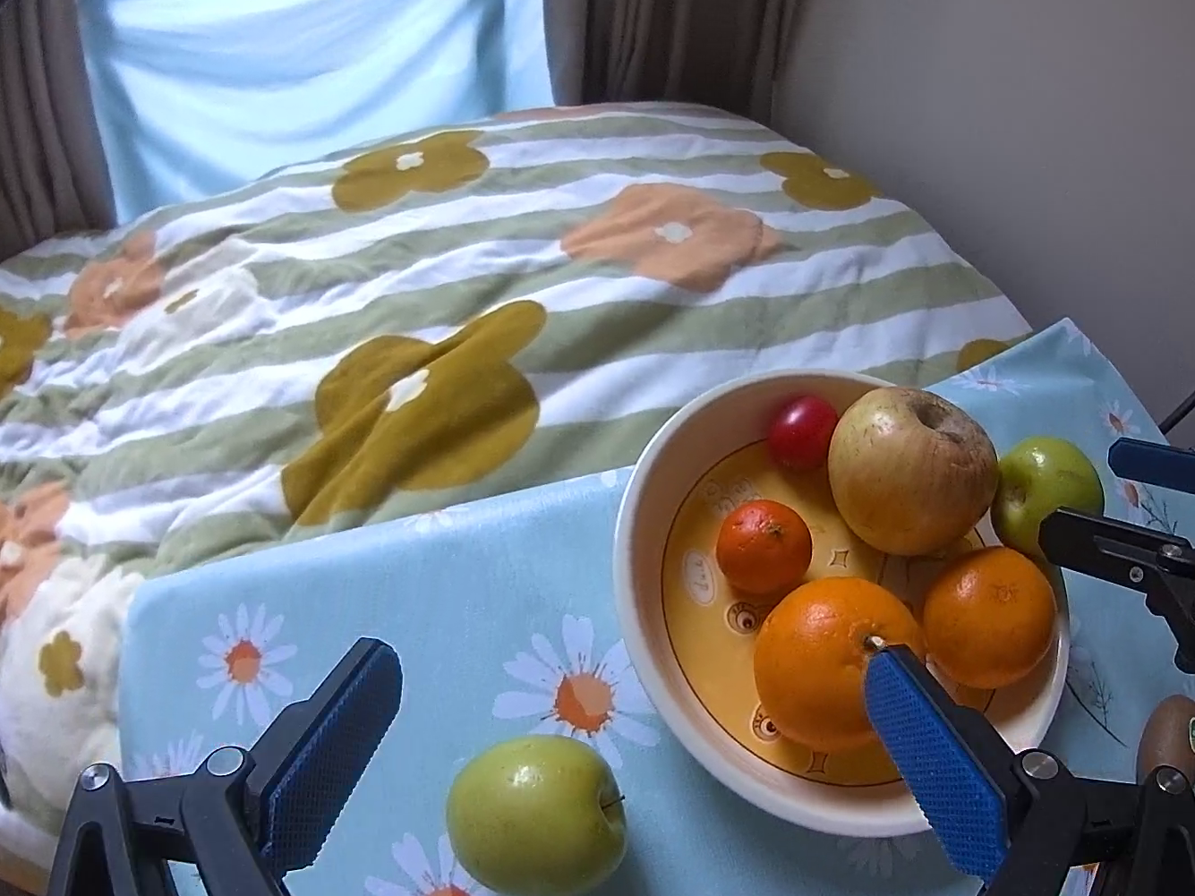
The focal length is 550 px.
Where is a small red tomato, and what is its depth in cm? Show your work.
Position in the image: (800, 434)
Opposite edges: (790, 468), (813, 395)
Apparent size = √((813 - 790)² + (468 - 395)²) = 77 px
Physical size ≈ 3.5 cm
Depth = focal length × physical size / apparent size = 550 × 3.5 / 77 = 25.0 cm
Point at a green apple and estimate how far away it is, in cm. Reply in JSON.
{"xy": [537, 826], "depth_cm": 12.5}
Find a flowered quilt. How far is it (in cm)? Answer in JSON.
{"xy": [442, 318], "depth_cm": 56.8}
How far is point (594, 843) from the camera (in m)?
0.128
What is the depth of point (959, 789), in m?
0.066
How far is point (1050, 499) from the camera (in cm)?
17.0
